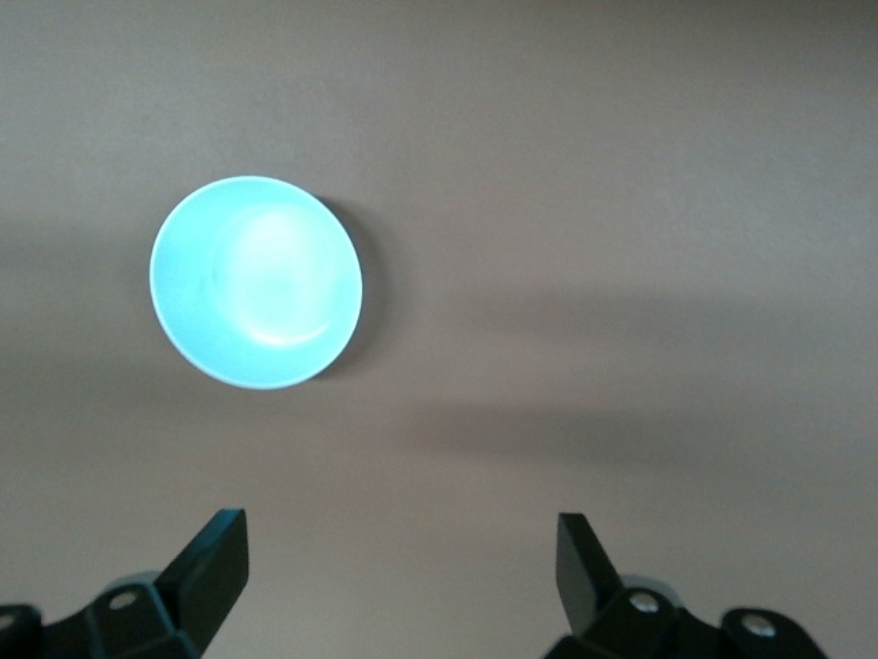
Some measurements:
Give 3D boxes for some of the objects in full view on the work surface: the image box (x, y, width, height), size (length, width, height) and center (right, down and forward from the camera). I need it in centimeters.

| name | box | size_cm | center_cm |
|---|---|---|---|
| light blue bowl | [150, 176, 212, 214] | [11.9, 11.3, 3.9] | [-10.5, -2.8, 32.1] |

